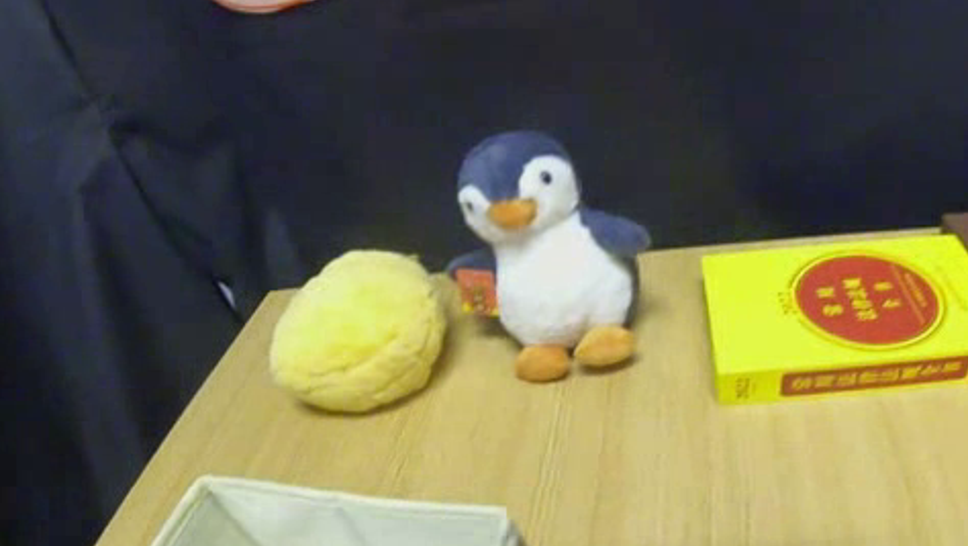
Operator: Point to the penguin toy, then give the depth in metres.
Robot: <548, 256>, 0.57 m
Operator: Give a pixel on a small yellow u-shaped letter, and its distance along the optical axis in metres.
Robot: This photo doesn't show any small yellow u-shaped letter.
